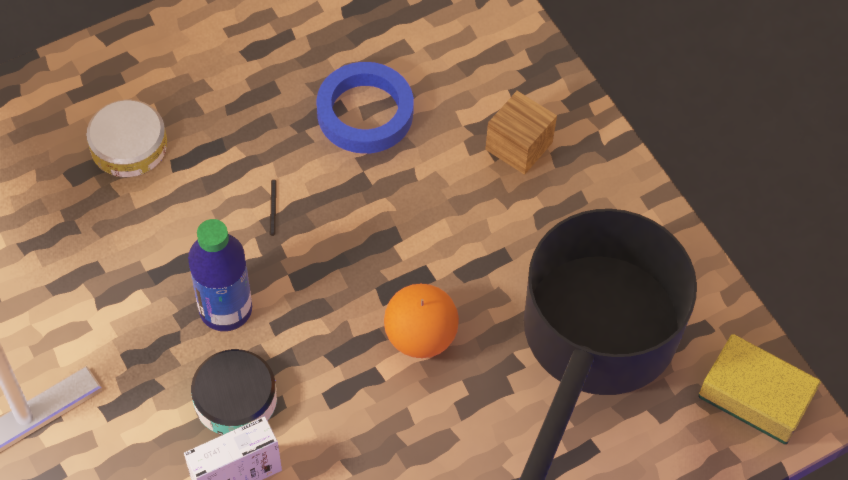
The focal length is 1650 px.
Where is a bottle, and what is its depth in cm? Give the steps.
Position in the image: (220, 277)
Endpoints: (192, 279), (246, 270)
Apparent span = sqrt((246 - 192)^2 + (279 - 270)^2) = 55 px
Real span ≈ 5.5 cm
Distance from the camera = focal length * real span / apparent span = 1650 * 5.5 / 55 = 165.0 cm
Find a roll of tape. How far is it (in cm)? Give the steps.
Position in the image: (365, 136)
Endpoints: (317, 108), (412, 108)
Apparent span = 412 - 317 = 95 px
Real span ≈ 10.6 cm
Distance from the camera = focal length * real span / apparent span = 1650 * 10.6 / 95 = 184.1 cm
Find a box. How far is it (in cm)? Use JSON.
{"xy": [237, 455], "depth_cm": 158.0}
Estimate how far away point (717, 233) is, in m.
2.65
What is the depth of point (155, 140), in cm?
180.5
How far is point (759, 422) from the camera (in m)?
1.67
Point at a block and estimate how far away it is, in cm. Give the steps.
Position in the image: (520, 132)
Endpoints: (502, 160), (538, 104)
Apparent span = sqrt((538 - 502)^2 + (160 - 104)^2) = 67 px
Real span ≈ 7.5 cm
Distance from the camera = focal length * real span / apparent span = 1650 * 7.5 / 67 = 184.7 cm
